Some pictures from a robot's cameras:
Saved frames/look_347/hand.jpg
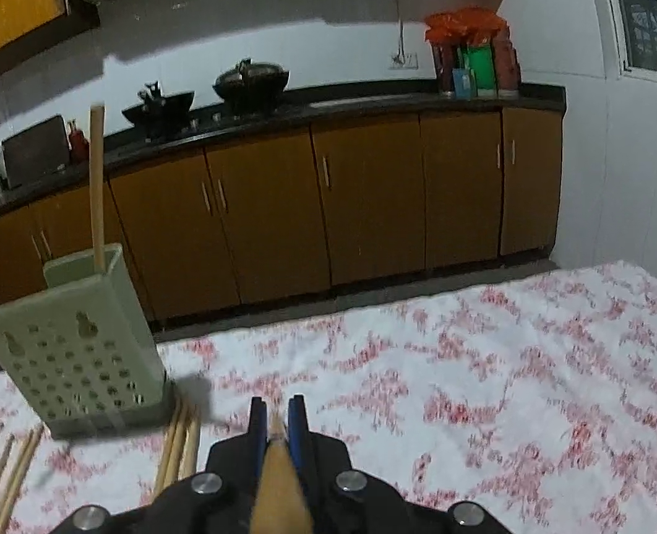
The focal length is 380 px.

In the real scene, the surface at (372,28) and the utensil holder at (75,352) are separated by 6.5 ft, point to point.
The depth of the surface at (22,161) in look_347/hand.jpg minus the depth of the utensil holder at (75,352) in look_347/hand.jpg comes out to 4.1 ft.
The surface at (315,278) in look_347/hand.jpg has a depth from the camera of 5.1 ft.
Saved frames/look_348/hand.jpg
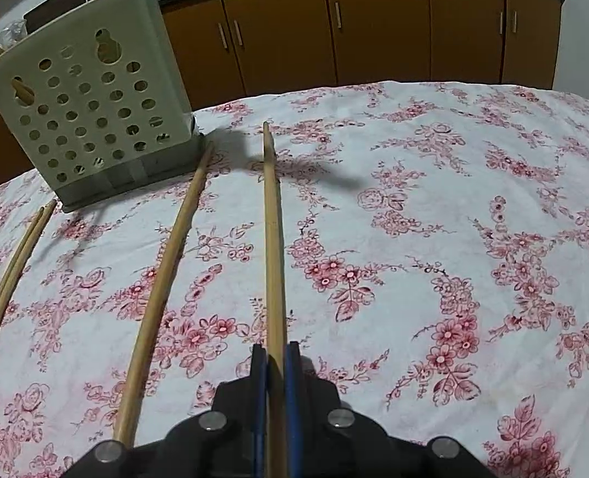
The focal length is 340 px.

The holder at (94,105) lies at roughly 0.6 ft from the camera.
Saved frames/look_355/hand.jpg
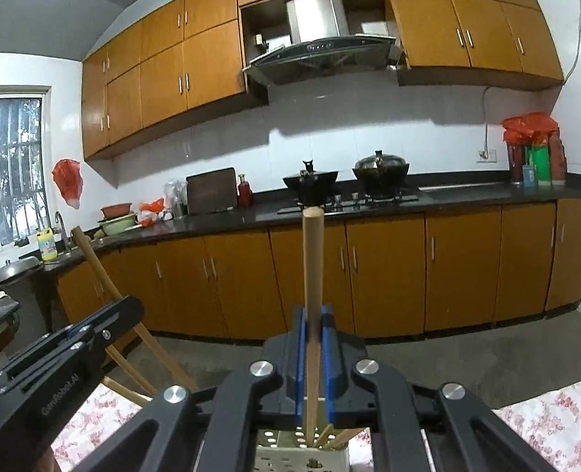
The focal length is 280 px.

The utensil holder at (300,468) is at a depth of 0.7 ft.
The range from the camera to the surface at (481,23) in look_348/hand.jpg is 3.5 ft.
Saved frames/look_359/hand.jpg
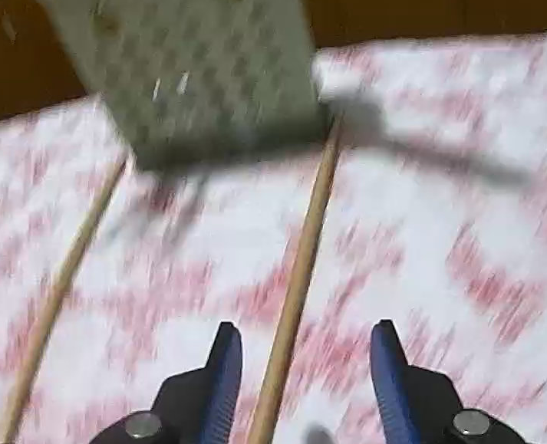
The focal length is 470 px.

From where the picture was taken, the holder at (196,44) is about 0.8 ft away.
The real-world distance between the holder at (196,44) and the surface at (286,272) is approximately 0.4 ft.
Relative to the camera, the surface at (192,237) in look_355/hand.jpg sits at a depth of 5.0 ft.
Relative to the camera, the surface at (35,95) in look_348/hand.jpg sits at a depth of 0.5 ft.
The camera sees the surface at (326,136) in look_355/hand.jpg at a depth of 5.8 ft.
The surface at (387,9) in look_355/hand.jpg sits 4.1 ft from the camera.
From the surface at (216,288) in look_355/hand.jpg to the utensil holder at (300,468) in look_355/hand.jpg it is 4.7 ft.
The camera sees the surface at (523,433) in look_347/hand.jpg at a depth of 0.8 ft.
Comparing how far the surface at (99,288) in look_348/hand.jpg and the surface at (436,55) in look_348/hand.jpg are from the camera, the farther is the surface at (436,55) in look_348/hand.jpg.
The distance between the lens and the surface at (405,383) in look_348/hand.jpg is 0.4 ft.
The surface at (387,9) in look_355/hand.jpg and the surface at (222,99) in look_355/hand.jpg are 3.9 ft apart.
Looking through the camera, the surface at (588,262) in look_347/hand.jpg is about 4.9 ft away.
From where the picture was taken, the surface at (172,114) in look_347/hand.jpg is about 4.5 ft away.
